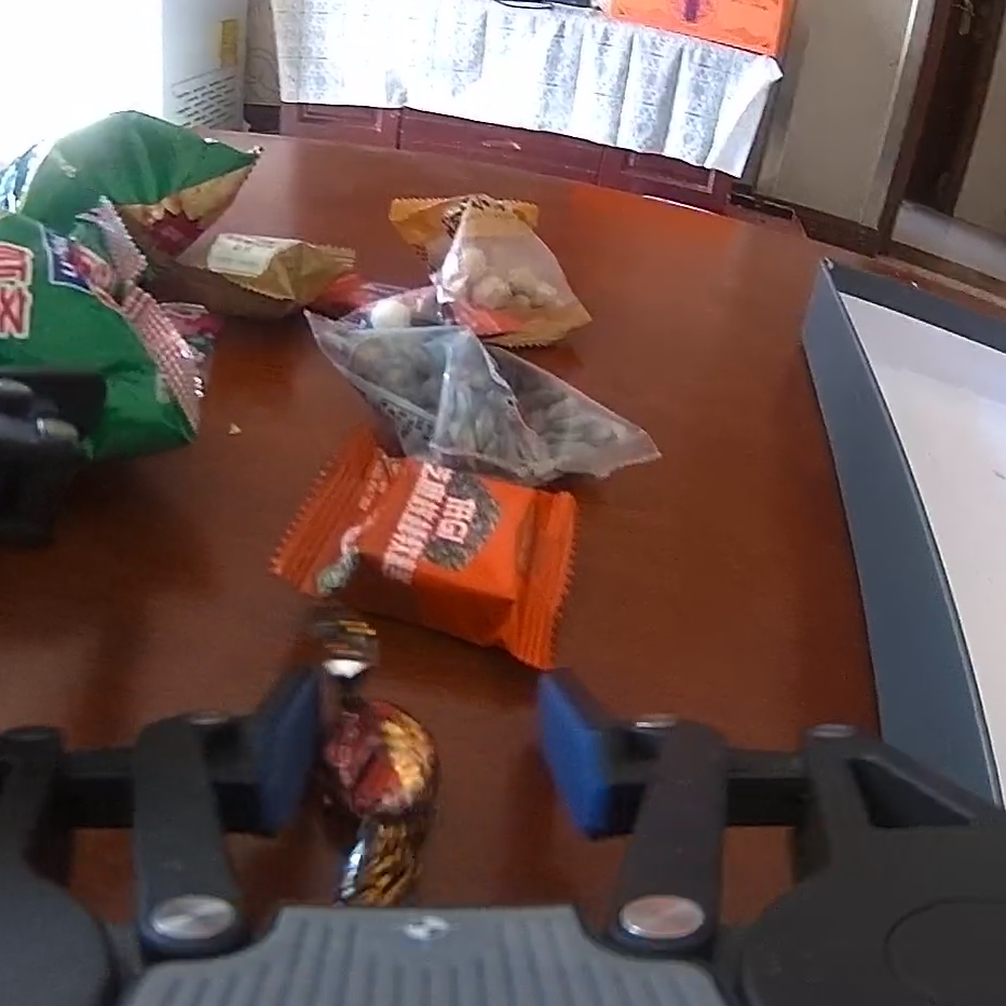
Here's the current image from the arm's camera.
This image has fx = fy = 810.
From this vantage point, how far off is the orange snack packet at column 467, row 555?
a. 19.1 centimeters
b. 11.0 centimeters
a.
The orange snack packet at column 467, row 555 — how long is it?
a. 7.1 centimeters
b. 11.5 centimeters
a.
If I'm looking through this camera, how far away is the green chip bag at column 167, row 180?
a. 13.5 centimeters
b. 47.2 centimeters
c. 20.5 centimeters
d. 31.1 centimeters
d.
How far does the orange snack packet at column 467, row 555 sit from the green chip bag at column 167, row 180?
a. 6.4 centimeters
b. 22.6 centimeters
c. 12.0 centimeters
b.
